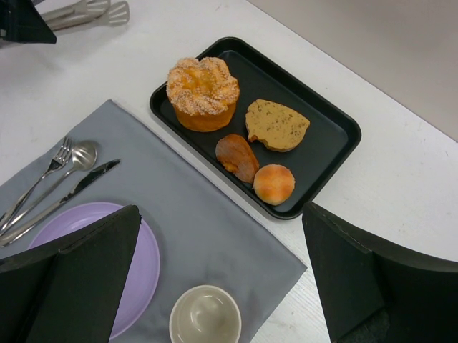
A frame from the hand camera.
What's the minimum gripper opening that fits around the small bun seen at [274, 182]?
6.4 cm

Ranking the tray seen at [333, 135] and the purple plate seen at [145, 266] by distance from the camera, which comes out farther?
the tray

How about the bread seen at [274, 124], does it exceed 7 cm across? Reply YES or NO.
YES

Estimate how far from the lens the bread seen at [274, 124] is.
50.1 cm

